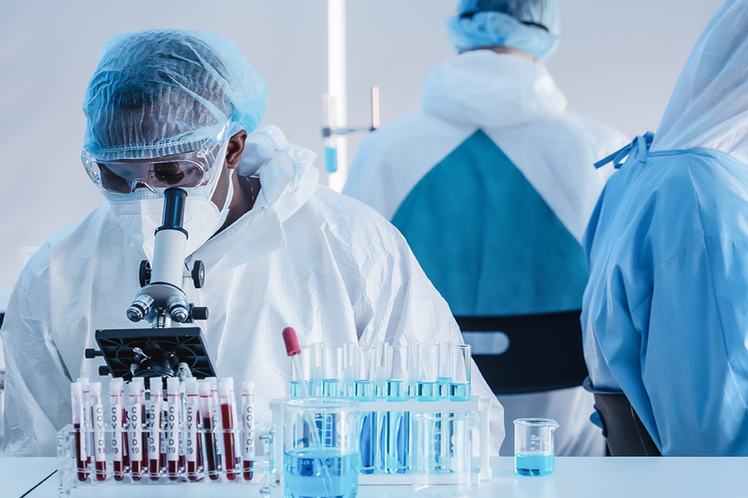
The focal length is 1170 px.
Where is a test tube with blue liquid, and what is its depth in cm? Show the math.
Location: (396, 418)
Edge pixels: (394, 472), (397, 346)
Apparent span = √((397 − 394)² + (472 − 346)²) = 126 px
True span ≈ 14.1 cm
Distance from the camera = focal length × true span ÷ apparent span = 1170 × 14.1 ÷ 126 = 130.9 cm
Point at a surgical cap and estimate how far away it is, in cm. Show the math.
Location: (168, 93)
Edge pixels: (83, 110), (258, 77)
Apparent span = √((258 − 83)² + (110 − 77)²) = 178 px
True span ≈ 23.8 cm
Distance from the camera = focal length × true span ÷ apparent span = 1170 × 23.8 ÷ 178 = 156.4 cm
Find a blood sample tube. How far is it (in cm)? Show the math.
Location: (247, 428)
Edge pixels: (247, 380), (248, 480)
Apparent span = √((248 − 247)² + (480 − 380)²) = 100 px
True span ≈ 11.1 cm
Distance from the camera = focal length × true span ÷ apparent span = 1170 × 11.1 ÷ 100 = 129.9 cm
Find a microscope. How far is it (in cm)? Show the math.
Location: (160, 312)
Edge pixels: (147, 376), (184, 190)
Apparent span = √((184 − 147)² + (376 − 190)²) = 190 px
True span ≈ 21.4 cm
Distance from the camera = focal length × true span ÷ apparent span = 1170 × 21.4 ÷ 190 = 131.8 cm
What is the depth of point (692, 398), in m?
1.627
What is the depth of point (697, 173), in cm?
166.9
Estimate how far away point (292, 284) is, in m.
1.671
